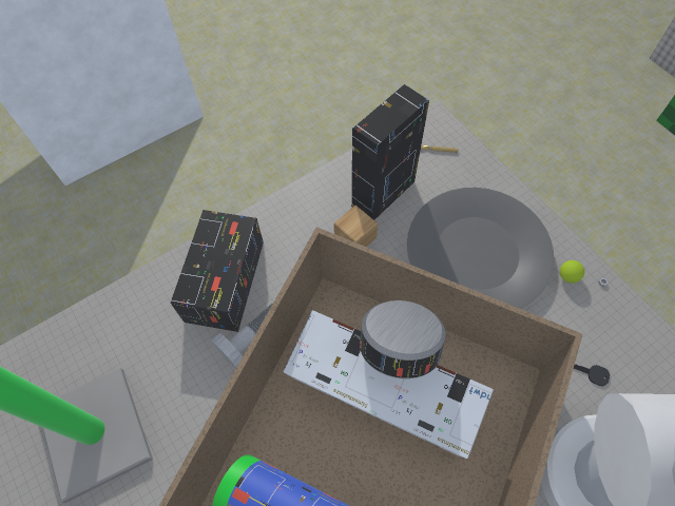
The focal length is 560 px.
### How far does the box at column 387, row 151 sit from the can at column 402, row 339? Tell me briefly.
About 230 mm apart.

### Camera-to-bolt at column 238, row 341 range? Tell me briefly.
Maybe 660 mm.

### Which has the larger distance to the camera, the can at column 402, row 339 or the box at column 387, row 151? Tell me briefly.
the box

### please estimate depth for pixel column 271, row 401
Answer in a sentence.
I'd estimate 657 mm.

### I need to know which of pixel column 632, row 344 and pixel column 456, row 120 is farther from the camera. Answer in a sentence.
The farther one is pixel column 456, row 120.

